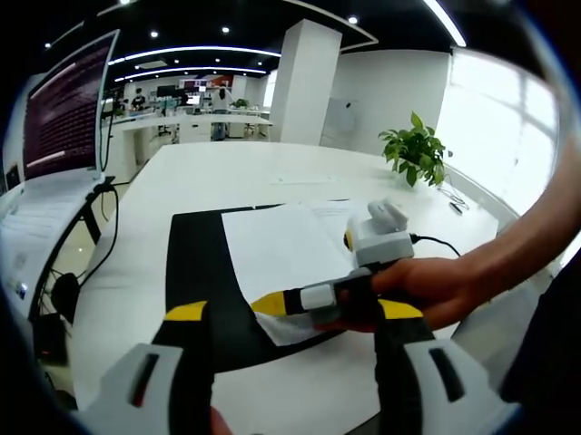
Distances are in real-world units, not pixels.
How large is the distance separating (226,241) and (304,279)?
0.495 ft

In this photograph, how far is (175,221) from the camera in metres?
0.338

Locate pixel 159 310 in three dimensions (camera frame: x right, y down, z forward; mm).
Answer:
(-175, 122, 183)

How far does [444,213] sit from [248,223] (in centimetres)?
83.4

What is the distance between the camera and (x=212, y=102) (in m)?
3.551

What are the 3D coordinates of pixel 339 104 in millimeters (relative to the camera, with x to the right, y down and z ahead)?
(880, -2102, 3043)

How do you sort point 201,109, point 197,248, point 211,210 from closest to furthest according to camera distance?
point 197,248 → point 211,210 → point 201,109

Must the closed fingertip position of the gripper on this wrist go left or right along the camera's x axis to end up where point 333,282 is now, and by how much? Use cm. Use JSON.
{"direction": "right", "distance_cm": 3.6}

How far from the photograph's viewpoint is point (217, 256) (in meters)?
0.289

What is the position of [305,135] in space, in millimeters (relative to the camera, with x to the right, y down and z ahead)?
(210, -1347, 2939)

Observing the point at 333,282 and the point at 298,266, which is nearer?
the point at 333,282

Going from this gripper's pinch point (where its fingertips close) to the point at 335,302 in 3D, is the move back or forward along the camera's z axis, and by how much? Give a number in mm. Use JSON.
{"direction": "forward", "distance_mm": 50}

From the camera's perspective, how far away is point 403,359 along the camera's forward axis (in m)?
0.050

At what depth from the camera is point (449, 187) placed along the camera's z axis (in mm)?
1308

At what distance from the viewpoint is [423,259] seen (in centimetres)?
14.4

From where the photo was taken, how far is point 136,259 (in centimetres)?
23.6

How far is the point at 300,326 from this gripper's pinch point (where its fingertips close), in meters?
0.117

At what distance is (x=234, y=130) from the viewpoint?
4.501 metres

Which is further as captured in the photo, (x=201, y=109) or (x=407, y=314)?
(x=201, y=109)

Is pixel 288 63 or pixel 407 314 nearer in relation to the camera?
pixel 407 314

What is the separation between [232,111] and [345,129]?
2843 mm

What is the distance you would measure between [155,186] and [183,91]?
4.768 m

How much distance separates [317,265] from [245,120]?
95.82 inches

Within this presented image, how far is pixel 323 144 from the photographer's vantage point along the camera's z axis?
12.166ft

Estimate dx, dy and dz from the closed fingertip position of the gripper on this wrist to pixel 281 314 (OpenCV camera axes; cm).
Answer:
(-1.5, 4.3, 6.5)

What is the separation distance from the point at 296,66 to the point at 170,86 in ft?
13.110

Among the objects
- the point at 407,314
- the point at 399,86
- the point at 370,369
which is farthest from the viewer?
the point at 399,86
